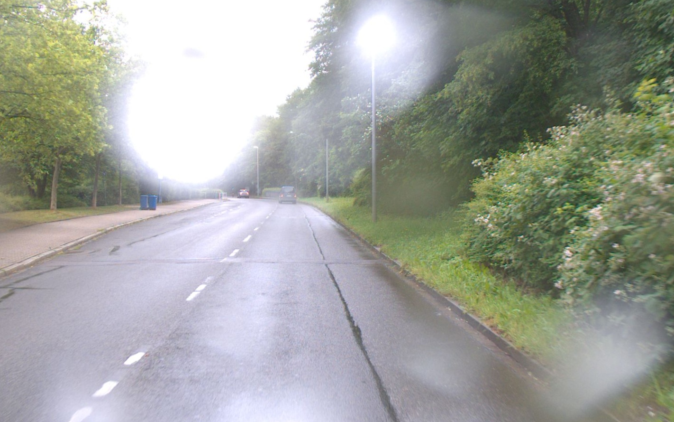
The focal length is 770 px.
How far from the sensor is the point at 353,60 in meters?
33.6

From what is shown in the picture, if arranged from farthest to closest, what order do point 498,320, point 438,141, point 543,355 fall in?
point 438,141
point 498,320
point 543,355

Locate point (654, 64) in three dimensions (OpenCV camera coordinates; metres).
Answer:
(5.26, -2.31, 12.75)

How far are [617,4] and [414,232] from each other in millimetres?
6904

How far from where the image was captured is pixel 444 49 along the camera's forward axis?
22472 mm

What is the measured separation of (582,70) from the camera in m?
19.9

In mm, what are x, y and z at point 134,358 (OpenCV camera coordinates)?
(-1791, 1245, 6783)

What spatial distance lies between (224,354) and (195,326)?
1.38 metres

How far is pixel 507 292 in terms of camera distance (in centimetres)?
927

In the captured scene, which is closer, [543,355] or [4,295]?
[543,355]

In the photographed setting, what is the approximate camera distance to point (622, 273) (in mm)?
6150

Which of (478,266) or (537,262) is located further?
(478,266)

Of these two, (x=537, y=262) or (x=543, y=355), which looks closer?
(x=543, y=355)

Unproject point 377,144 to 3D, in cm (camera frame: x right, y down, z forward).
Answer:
(155, -243, 2926)

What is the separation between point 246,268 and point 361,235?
9712mm

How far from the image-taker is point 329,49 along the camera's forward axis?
38566mm

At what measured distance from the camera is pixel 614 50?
1832 centimetres

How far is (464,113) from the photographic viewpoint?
20.1 meters

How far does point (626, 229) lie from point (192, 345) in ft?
13.4

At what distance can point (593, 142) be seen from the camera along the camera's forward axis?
909 centimetres

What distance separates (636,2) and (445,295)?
994 cm

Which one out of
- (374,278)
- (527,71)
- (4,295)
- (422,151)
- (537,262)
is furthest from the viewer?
(422,151)

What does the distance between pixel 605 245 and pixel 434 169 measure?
828 inches
